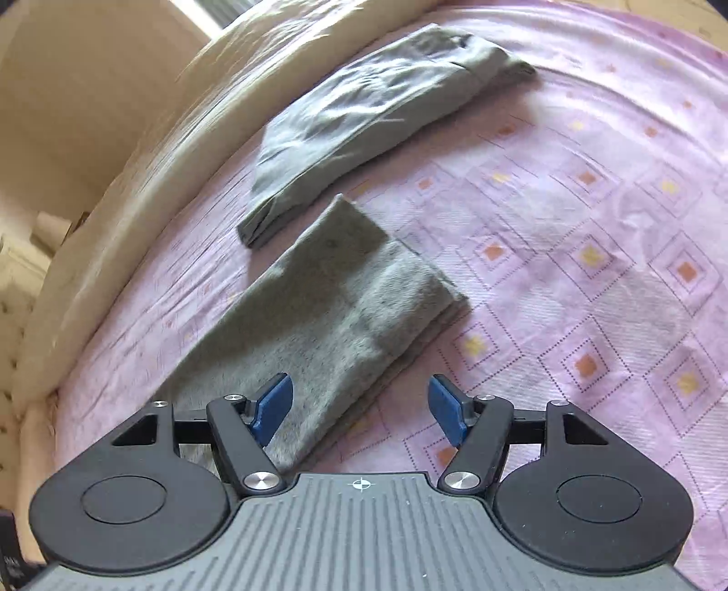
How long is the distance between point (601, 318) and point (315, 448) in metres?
0.18

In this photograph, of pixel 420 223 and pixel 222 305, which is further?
pixel 222 305

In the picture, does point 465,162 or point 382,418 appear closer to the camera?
point 382,418

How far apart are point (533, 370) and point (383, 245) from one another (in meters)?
0.13

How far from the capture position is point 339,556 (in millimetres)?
40

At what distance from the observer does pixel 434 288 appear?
0.628ft

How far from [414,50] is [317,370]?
14.54 inches

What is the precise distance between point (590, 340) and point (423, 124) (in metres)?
0.22

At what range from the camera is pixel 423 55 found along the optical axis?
309mm

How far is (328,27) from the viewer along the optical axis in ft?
1.48

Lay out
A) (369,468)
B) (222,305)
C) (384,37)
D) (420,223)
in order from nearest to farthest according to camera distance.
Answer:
(369,468) → (420,223) → (222,305) → (384,37)

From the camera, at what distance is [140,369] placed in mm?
391

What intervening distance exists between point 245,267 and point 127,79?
6.504 feet

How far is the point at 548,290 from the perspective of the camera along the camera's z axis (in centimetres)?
16.2

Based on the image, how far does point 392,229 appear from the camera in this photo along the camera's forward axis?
0.788 feet

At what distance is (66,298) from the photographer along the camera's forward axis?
82.4cm

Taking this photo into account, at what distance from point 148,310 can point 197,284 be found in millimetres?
150

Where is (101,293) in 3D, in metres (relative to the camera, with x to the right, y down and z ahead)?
(-0.582, -0.026, 0.607)

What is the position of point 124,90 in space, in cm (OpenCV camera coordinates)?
(-136.9, -125.1, 133.0)

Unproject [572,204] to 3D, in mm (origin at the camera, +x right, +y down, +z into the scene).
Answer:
(127, -60, 171)

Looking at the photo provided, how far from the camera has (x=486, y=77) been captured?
9.30 inches

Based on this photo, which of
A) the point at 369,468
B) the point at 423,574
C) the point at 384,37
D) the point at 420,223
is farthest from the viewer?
the point at 384,37
